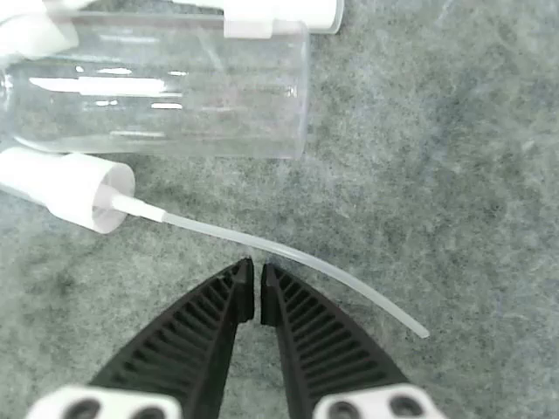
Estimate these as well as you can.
<question>What's the z-distance of the spot at pixel (x=190, y=257) from the camera?
A) 3.0cm
B) 6.4cm
C) 13.8cm
D) 29.8cm</question>
<answer>C)</answer>
<question>From where this photo was taken, how far away is the spot at pixel (x=32, y=247)?
A) 13.8cm
B) 30.3cm</question>
<answer>A)</answer>
<question>how far away is the spot at pixel (x=215, y=156) from the camera in this shot
A) 34.1cm
B) 22.1cm
C) 14.3cm</question>
<answer>C)</answer>
<question>Length of the straight line joining the spot at pixel (x=141, y=366) and the spot at pixel (x=441, y=96)?
A) 23.5cm
B) 13.1cm</question>
<answer>B)</answer>
<question>Estimate depth: the spot at pixel (x=65, y=160).
A) 26.9cm
B) 12.7cm</question>
<answer>B)</answer>
